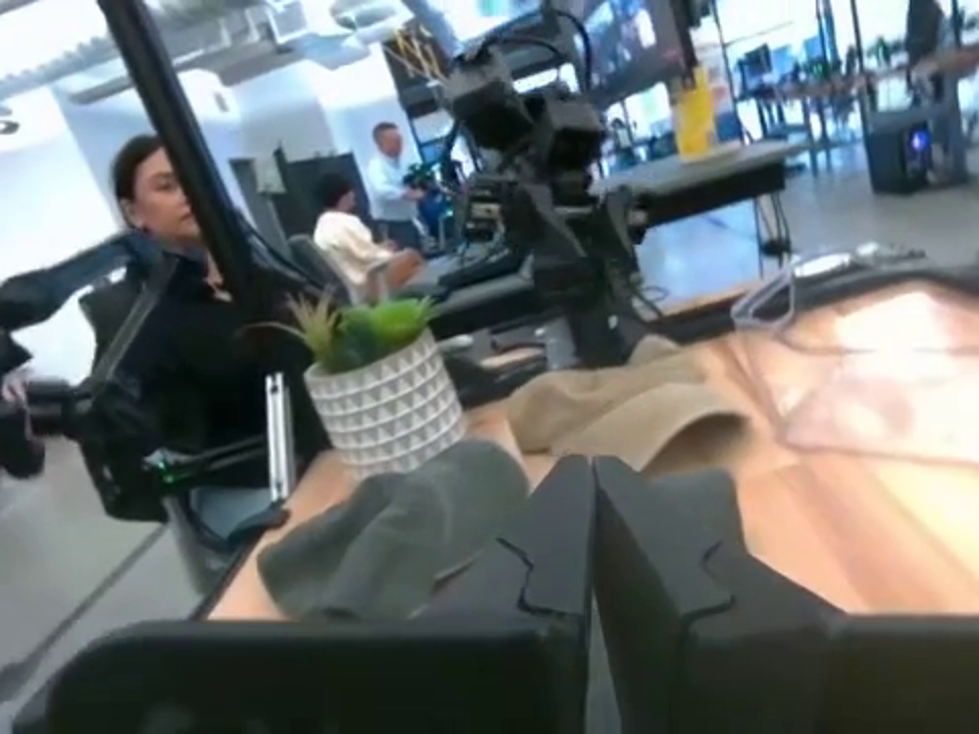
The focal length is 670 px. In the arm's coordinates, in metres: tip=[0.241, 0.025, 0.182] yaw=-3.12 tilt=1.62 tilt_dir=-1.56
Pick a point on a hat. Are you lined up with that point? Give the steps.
Hat: at (355, 567)
Spot straight below the gripper: below the image
Gap right in the image ≈ -0.181 m
Gap up in the image ≈ 0.270 m
Image right, in the arm's axes = (cos(yaw), sin(yaw)) = (cos(-3.12), sin(-3.12)) = (-1.000, -0.022)
Image up, in the arm's axes = (-sin(yaw), cos(yaw)) = (0.022, -1.000)
Move = gap right × image right + gap up × image up = -0.181 × (-1.000, -0.022) + 0.270 × (0.022, -1.000) = (0.187, -0.266) m
New position = tip + move = (0.241, 0.025) + (0.187, -0.266) = (0.428, -0.241) m
Length of the move = √(0.187² + (-0.266)²) = 0.325 m
Lined up (within 0.02 m)? 0.325 ≥ 0.02, so no
